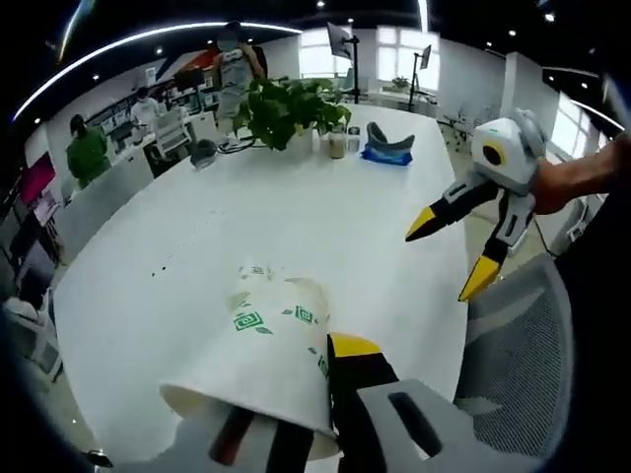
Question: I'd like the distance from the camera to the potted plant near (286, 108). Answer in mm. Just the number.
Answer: 542

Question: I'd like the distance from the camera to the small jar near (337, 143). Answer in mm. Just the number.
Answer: 685

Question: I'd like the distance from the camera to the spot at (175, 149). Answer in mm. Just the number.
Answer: 2034

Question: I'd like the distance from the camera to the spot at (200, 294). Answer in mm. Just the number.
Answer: 334

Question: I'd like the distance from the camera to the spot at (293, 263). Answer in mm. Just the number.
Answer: 384

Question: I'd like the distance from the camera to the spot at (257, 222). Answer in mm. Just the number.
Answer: 471

